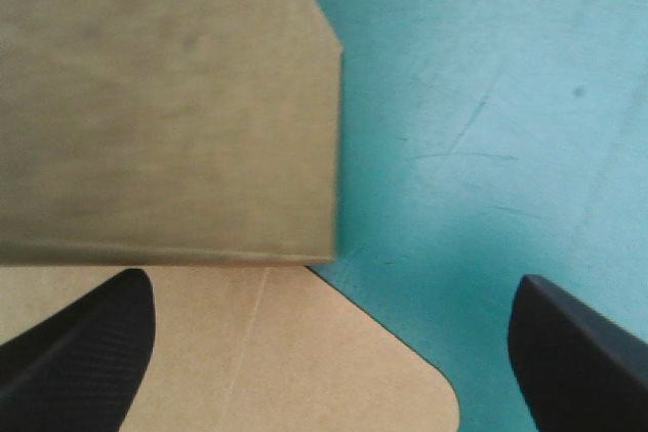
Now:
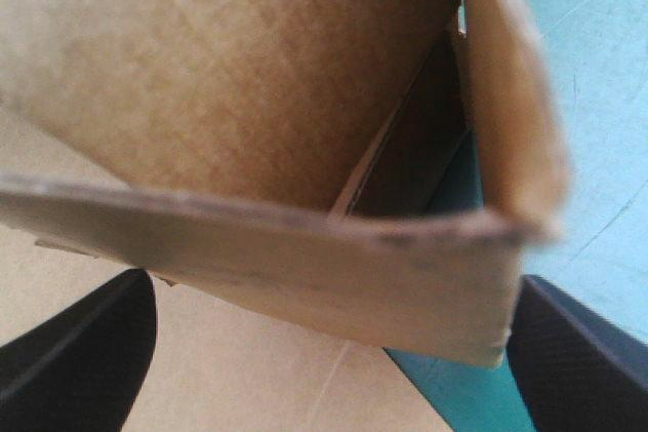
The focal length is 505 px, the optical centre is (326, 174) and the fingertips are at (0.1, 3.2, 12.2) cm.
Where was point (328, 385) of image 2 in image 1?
[259, 302]
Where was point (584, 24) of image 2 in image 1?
out of view
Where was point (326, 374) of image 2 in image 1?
[256, 293]
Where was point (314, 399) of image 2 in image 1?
[250, 314]
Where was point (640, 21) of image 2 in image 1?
out of view
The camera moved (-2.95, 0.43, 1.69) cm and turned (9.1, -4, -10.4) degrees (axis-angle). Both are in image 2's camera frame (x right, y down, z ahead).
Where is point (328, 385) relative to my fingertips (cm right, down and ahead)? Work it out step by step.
Match in image 1: (259, 302)
Lens distortion: small
With the camera's turn undone = (259, 302) rotated by (-9.1, 4, 10.4) degrees = (261, 378)
Parallax in x = 261 - 328 = -67 px
Pixels from centre = 261 - 326 = -65 px
Depth = (focal length × move right - pixels from centre × move ahead) / parallax = (505 × (-2.95) - (-65) × 1.69) / (-67) = (-1489.75 - (-109.85)) / (-67) = -1379.9 / (-67) = 20.6 cm
Right of the camera = (x - centre x) × depth / focal length = (328 - 326) × 20.6 / 505 = 0.1 cm
Down from the camera = (y - centre y) × depth / focal length = (385 - 174) × 20.6 / 505 = 8.6 cm
From the fingertips = (right, down, depth) - fingertips = (0.1, 8.6, 20.6) - (0.1, 3.2, 12.2) = (0.0, 5.4, 8.4) cm
Would the fingertips close on that exact spot? no
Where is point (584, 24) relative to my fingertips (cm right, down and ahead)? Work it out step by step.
Match in image 1: out of view, so can't triangulate
Estimated depth ≈ 22.5 cm
Right of the camera = (x - centre x) × depth / focal length = (584 - 326) × 22.5 / 505 = 11.5 cm
Down from the camera = (y - centre y) × depth / focal length = (24 - 174) × 22.5 / 505 = -6.7 cm
From the fingertips = (right, down, depth) - fingertips = (11.5, -6.7, 22.5) - (0.1, 3.2, 12.2) = (11.4, -9.9, 10.3) cm
Would the fingertips close on that exact spot? no
